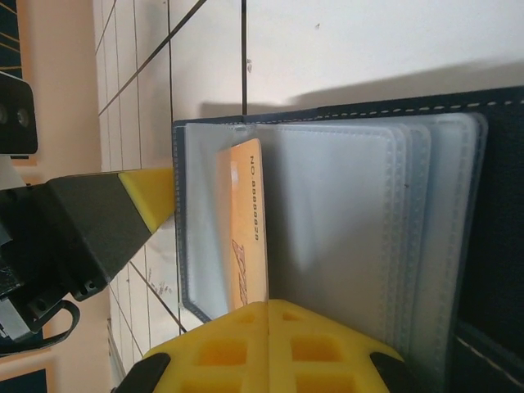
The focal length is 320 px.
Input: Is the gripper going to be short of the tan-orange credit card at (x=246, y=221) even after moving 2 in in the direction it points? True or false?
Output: False
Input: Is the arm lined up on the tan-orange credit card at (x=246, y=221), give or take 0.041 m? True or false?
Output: True
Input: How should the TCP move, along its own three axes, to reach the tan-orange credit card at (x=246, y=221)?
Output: Left 0.3 in; up 0.8 in; forward 0.8 in
